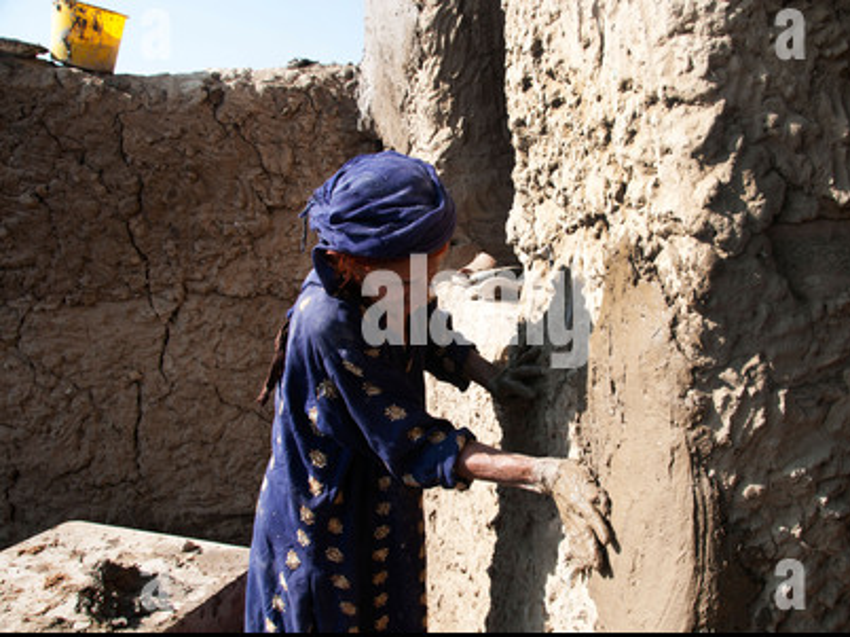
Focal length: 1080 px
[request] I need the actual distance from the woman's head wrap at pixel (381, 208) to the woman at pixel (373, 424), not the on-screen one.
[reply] Just about 0.37 meters.
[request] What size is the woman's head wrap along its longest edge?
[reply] 0.26 meters.
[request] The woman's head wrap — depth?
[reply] Its depth is about 1.85 meters.
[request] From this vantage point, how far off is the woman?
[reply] Maybe 1.89 meters.
